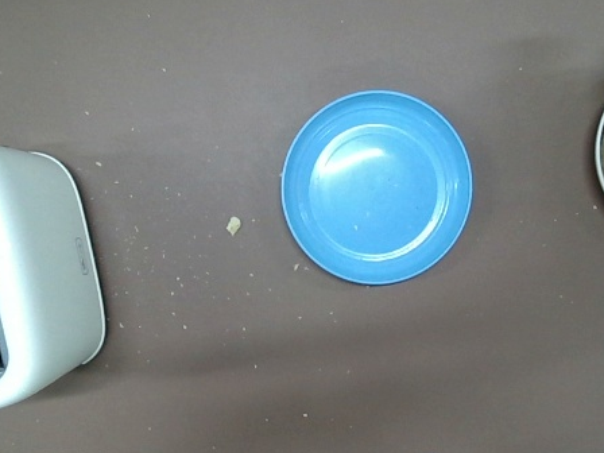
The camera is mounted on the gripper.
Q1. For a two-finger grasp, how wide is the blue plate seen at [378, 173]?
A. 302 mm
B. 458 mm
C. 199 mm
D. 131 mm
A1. C.

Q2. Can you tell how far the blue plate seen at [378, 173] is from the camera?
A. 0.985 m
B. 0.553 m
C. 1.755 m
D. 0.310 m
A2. B.

